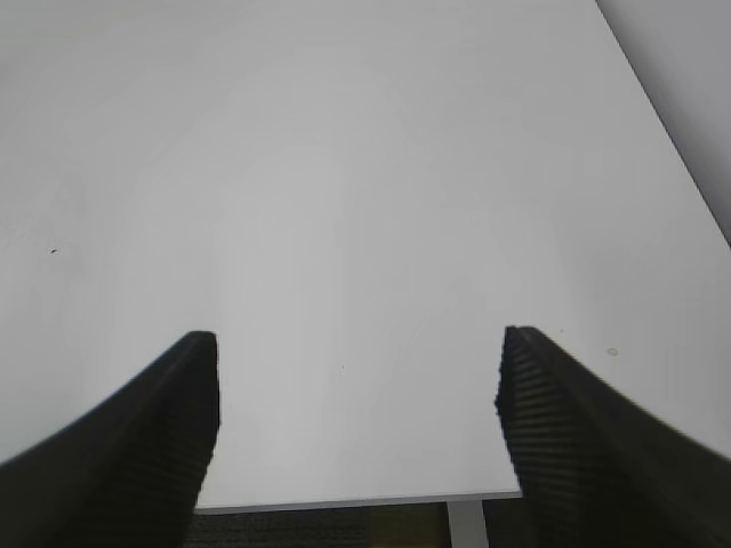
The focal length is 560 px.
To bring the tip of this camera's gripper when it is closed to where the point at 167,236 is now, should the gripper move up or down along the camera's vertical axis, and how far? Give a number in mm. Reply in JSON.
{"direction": "up", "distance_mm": 38}

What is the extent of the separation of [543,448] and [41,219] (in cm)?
44.6

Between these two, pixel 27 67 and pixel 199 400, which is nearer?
pixel 199 400

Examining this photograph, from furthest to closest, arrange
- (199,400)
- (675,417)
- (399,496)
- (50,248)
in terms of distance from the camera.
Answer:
(50,248) > (675,417) > (399,496) > (199,400)

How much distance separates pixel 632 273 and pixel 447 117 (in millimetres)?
211

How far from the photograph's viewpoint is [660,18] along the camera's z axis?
0.56 meters

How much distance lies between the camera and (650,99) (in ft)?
1.77

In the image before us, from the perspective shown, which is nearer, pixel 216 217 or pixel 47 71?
pixel 216 217

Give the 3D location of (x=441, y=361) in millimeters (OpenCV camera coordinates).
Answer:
(49, 73, 377)

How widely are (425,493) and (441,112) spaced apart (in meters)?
0.33

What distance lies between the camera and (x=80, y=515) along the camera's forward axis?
6.4 centimetres

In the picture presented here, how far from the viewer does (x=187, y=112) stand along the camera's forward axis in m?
0.51

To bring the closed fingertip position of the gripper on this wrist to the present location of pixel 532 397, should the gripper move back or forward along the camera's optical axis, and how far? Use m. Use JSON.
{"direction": "back", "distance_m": 0.019}

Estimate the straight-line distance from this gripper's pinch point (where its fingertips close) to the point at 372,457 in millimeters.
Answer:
240

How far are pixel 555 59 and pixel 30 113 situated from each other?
50.0 cm

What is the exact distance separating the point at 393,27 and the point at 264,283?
336 millimetres

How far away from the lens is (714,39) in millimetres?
493

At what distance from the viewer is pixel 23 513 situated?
0.06 m

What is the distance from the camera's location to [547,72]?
1.828 feet

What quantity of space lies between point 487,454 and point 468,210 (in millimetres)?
192

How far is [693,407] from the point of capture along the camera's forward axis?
1.196 feet

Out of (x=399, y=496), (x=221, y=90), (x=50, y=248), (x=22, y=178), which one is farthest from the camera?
(x=221, y=90)

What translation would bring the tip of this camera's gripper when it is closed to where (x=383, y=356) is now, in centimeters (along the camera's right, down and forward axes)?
(1.1, 4.5, 25.6)

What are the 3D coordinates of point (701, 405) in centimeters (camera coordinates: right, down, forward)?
(21.5, 9.9, 36.5)

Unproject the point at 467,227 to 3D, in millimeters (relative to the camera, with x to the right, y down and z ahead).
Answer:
(79, -20, 443)

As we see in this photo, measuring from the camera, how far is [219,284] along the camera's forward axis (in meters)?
0.41

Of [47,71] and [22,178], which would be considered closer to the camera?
[22,178]
